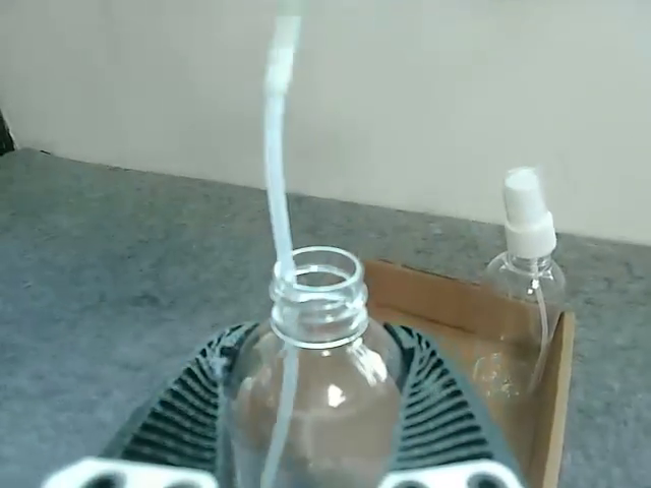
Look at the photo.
**What's the distance between the white spray cap seen at (530, 221) and the bottle seen at (342, 414)?**
Looks like 152 mm.

**which of the cardboard box and the bottle seen at (342, 414) does the camera see from farther away**
the cardboard box

**How long is the white spray cap?**
Around 45 mm, longest side.

